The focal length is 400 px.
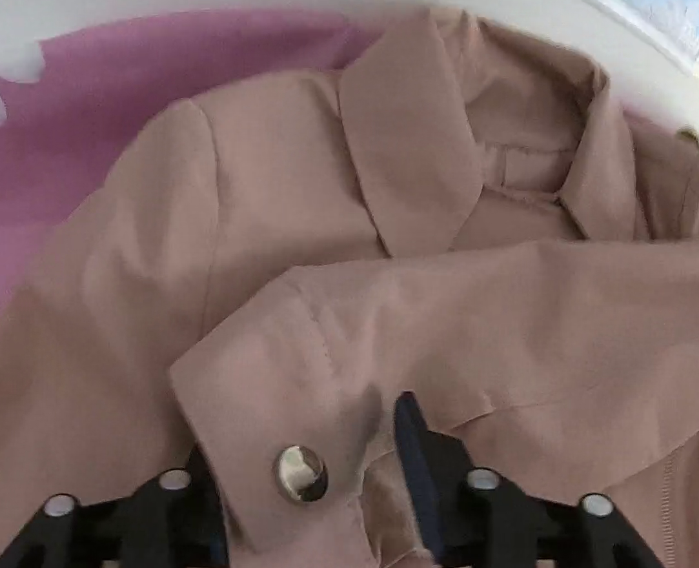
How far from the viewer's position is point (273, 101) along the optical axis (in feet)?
0.499

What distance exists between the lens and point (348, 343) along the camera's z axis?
0.114 meters

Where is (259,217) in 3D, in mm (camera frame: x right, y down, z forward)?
(-32, -24, 139)

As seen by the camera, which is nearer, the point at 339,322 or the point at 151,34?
the point at 339,322

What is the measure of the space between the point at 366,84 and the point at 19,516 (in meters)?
0.221

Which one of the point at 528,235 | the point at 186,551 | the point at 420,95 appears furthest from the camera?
the point at 528,235

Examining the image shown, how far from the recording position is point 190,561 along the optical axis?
2.48 inches

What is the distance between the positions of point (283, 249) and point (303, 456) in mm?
76

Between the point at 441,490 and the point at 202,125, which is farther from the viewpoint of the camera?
the point at 202,125

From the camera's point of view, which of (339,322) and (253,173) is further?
(253,173)

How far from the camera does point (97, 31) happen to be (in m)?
0.152

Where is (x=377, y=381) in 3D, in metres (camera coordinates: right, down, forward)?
(0.009, 0.029, 0.118)

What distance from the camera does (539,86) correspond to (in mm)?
205

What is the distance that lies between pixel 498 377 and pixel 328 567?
0.277 feet

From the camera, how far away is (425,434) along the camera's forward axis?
9.3 centimetres

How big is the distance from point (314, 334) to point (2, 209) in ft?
0.673

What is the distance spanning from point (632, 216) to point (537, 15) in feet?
0.468

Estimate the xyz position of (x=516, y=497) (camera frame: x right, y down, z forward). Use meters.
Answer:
(0.036, 0.044, 0.070)

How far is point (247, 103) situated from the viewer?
0.146 meters

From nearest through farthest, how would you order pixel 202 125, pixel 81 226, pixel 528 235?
1. pixel 81 226
2. pixel 202 125
3. pixel 528 235

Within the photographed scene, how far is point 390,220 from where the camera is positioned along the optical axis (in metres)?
0.175

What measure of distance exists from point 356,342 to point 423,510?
0.053 metres

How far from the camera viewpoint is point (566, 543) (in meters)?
0.062
